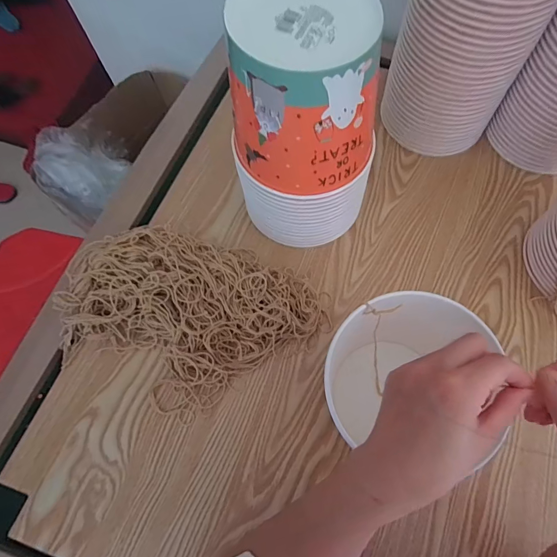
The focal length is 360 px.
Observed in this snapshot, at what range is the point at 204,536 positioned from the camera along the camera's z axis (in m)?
0.374

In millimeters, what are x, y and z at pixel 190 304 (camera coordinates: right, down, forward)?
(-101, 34, 440)

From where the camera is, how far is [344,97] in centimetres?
31.5

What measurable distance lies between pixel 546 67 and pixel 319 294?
391 millimetres

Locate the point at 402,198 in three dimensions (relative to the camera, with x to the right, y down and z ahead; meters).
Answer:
(0.183, -0.114, 0.522)

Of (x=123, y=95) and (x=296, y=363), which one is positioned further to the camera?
(x=123, y=95)

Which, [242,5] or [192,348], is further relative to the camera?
[192,348]

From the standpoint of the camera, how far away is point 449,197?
521 mm

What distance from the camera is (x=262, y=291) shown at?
453 millimetres

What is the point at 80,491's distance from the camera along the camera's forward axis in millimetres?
398

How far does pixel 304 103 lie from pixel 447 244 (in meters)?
0.293

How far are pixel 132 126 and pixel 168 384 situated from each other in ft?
2.437

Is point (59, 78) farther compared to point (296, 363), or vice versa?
point (59, 78)

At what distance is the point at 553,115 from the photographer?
1.509ft

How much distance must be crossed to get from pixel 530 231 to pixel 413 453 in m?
0.428

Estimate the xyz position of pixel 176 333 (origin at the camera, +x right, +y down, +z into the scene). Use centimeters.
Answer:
(-11.6, 6.7, 43.0)

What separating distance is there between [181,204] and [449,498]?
0.506m

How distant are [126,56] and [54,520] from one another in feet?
3.148

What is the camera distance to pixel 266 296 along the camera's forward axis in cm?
45.0

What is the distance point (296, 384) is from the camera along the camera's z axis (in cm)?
42.8

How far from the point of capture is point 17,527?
389mm

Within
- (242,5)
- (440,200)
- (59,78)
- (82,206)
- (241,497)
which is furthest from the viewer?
(59,78)

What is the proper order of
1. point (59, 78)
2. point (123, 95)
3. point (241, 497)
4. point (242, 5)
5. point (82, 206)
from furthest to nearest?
point (59, 78), point (123, 95), point (82, 206), point (241, 497), point (242, 5)
